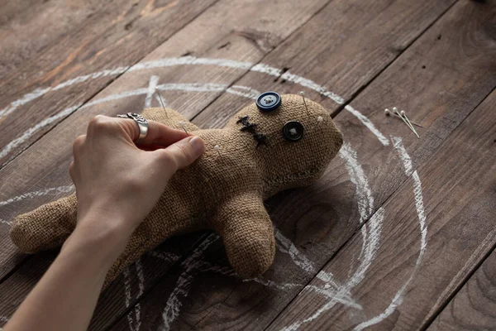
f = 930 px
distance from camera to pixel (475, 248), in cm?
The estimated depth of pixel (475, 248) from the camera is 71.7 cm.
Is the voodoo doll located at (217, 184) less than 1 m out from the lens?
yes
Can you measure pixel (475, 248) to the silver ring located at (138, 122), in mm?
As the crow flies, pixel (475, 248) to the silver ring located at (138, 122) is 277 mm.
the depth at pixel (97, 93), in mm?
The camera is separated from pixel (97, 93) by 868 mm.
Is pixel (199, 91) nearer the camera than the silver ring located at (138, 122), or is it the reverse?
Between pixel (199, 91) and the silver ring located at (138, 122), the lens is nearest to the silver ring located at (138, 122).
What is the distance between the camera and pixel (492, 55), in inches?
Along the camera's viewing axis, pixel (492, 55) is 33.6 in out.
